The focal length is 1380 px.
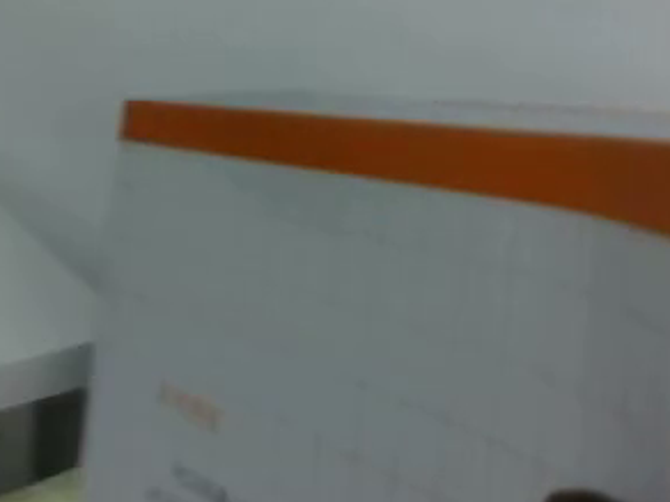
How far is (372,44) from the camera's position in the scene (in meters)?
0.621

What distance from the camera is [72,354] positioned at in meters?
0.781

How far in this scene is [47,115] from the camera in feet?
2.719

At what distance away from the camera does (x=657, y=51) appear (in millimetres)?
522

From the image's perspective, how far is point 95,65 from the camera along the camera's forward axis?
777 millimetres

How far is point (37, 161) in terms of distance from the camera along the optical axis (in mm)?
852

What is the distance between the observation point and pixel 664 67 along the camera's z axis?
0.524m

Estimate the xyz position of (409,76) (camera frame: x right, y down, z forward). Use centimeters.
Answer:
(3.2, -7.6, 61.1)

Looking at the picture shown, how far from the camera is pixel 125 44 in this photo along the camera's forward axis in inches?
29.49

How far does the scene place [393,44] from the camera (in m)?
0.612

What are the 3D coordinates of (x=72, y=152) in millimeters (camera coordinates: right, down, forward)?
(-157, -59, 821)
